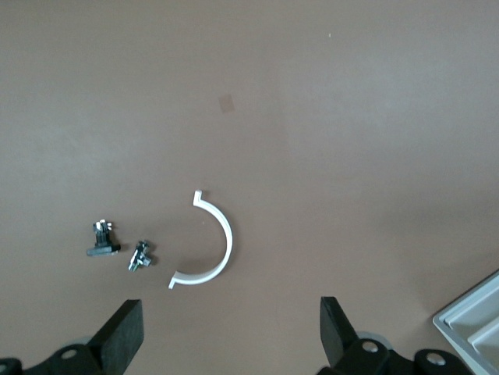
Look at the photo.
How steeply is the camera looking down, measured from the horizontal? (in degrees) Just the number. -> 83
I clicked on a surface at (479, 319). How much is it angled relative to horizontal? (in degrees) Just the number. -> 32
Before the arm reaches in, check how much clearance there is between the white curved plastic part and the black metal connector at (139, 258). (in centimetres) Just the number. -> 5
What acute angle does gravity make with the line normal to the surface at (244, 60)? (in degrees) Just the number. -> 0
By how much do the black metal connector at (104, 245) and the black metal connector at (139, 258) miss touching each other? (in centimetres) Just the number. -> 3
